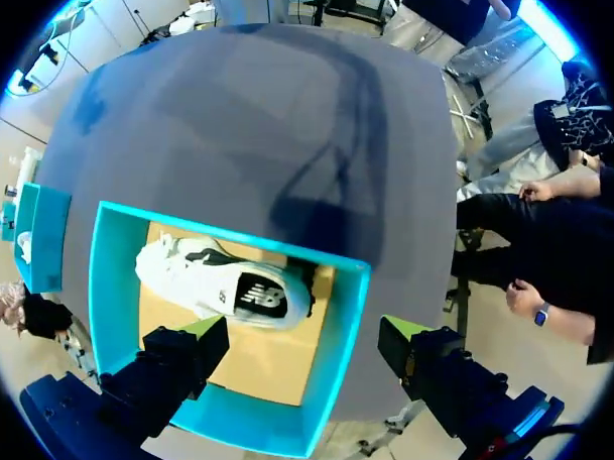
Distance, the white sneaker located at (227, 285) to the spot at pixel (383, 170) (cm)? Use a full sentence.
The direct distance between the white sneaker located at (227, 285) and the spot at pixel (383, 170) works out to 32.3cm.
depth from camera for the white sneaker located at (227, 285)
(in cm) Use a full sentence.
From where the picture was taken, the white sneaker located at (227, 285) is about 23.1cm away.
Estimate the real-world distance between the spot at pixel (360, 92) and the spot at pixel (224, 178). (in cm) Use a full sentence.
The distance from the spot at pixel (360, 92) to the spot at pixel (224, 178) is 34.0cm.
